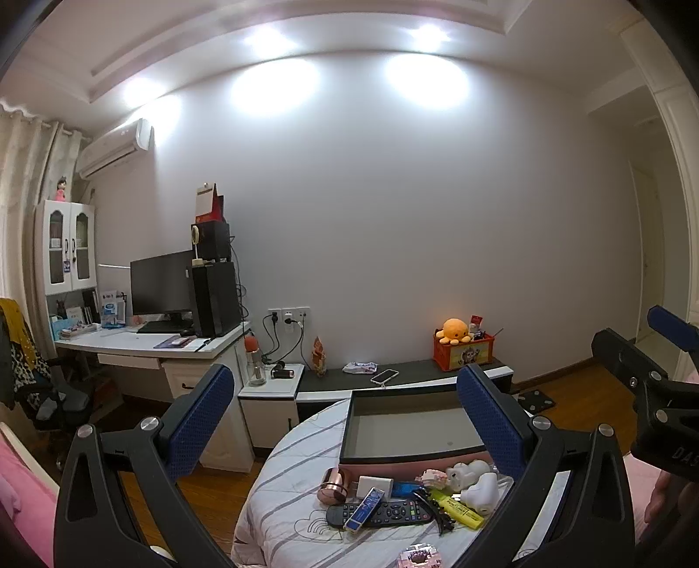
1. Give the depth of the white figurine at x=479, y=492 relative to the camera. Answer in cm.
25.6
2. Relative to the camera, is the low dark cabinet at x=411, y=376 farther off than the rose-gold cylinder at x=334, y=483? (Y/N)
Y
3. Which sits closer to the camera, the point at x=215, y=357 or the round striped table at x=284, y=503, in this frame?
round striped table at x=284, y=503
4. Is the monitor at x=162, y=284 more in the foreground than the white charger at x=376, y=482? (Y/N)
N
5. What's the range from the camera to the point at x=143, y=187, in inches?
57.9
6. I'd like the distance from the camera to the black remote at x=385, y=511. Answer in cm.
27.9
